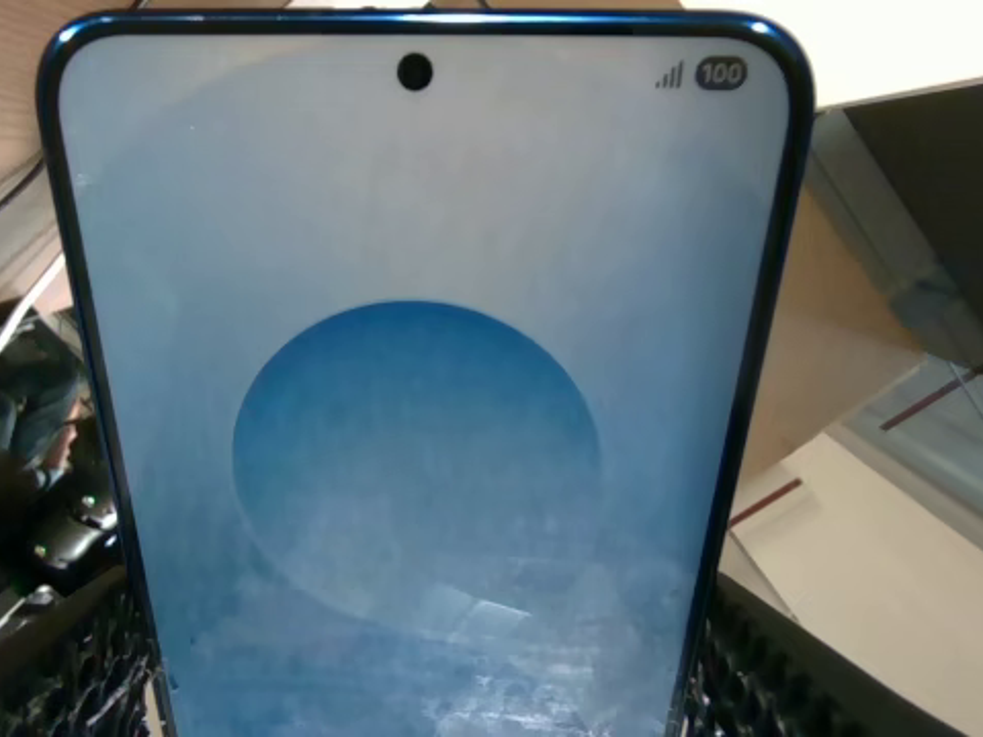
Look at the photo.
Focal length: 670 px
estimated depth of the phone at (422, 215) - 68 mm
shift to point the jaws at the phone - 1 mm to the right, 56 mm up
